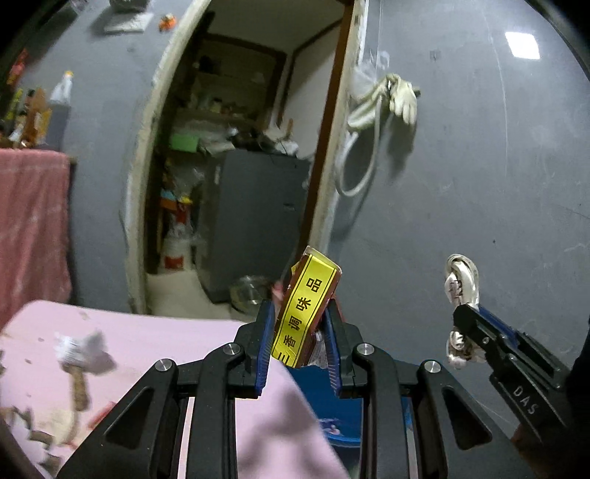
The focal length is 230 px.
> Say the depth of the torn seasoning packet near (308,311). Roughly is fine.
11 cm.
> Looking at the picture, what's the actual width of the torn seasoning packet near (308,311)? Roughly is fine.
2 cm.
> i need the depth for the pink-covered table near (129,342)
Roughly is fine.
22 cm.
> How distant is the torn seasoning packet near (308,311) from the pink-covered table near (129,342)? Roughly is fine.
27 cm.
